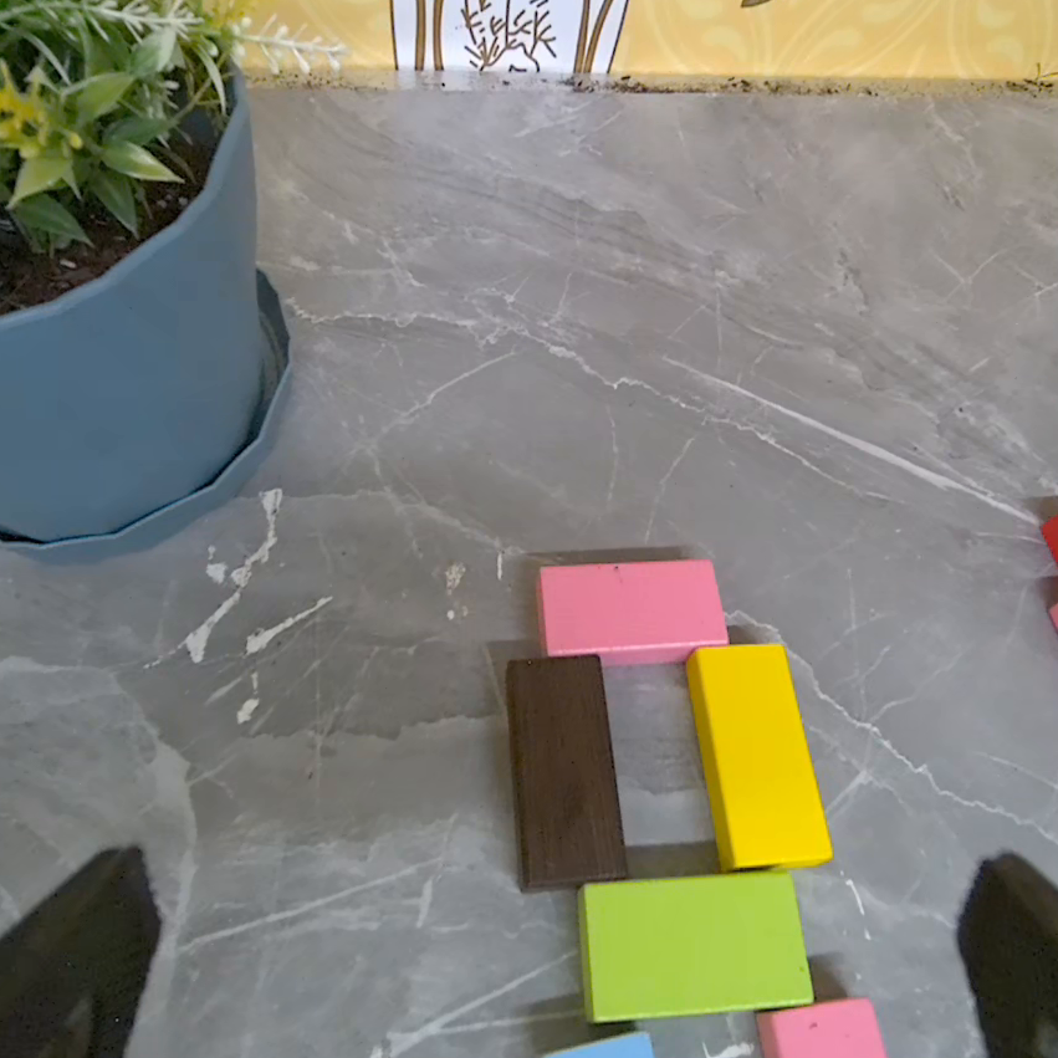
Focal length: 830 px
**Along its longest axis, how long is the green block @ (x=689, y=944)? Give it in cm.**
6.0 centimetres

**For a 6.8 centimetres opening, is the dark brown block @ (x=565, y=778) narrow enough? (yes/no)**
yes

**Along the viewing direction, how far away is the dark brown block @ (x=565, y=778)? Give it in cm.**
24.2 centimetres

